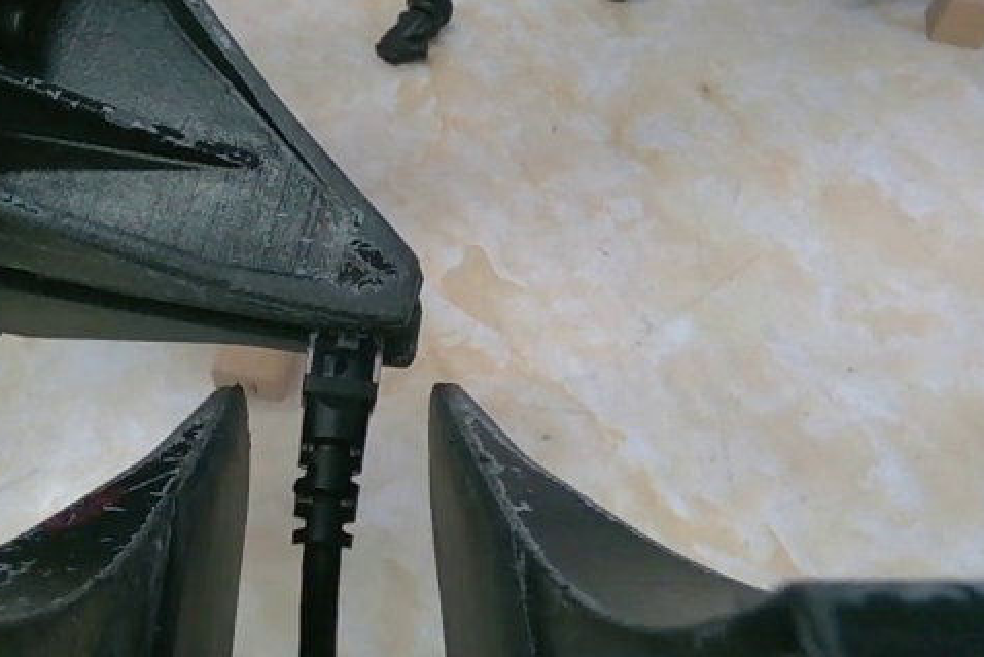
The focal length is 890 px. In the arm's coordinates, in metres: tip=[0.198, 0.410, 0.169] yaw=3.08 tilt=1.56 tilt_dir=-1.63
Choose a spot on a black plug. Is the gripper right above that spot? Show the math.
Black plug: pixel (404, 46)
Where the gripper would land: (341, 407)
Gap right in the picture ≈ 0.029 m
Gap up in the picture ≈ 0.284 m
Picture right, in the arm's axes = (cos(yaw), sin(yaw)) = (cos(3.08), sin(3.08)) = (-0.998, 0.062)
Picture up, in the arm's axes = (-sin(yaw), cos(yaw)) = (-0.062, -0.998)
Move = gap right × picture right + gap up × picture up = 0.029 × (-0.998, 0.062) + 0.284 × (-0.062, -0.998) = (-0.047, -0.282) m
New position = tip + move = (0.198, 0.410) + (-0.047, -0.282) = (0.151, 0.128) m
Length of the move = √((-0.047)² + (-0.282)²) = 0.286 m
Lined up (within 0.02 m)? 0.286 ≥ 0.02, so no
